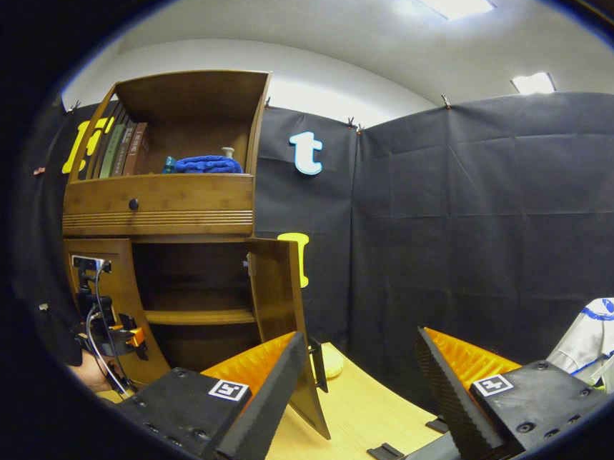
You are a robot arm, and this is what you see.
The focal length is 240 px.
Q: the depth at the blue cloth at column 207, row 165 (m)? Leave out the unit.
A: 0.55
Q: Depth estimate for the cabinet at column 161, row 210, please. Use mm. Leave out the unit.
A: 439
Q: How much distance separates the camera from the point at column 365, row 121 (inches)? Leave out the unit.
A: 59
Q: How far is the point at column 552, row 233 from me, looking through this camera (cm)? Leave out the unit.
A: 45
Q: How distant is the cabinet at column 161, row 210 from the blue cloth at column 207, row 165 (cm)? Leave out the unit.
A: 19
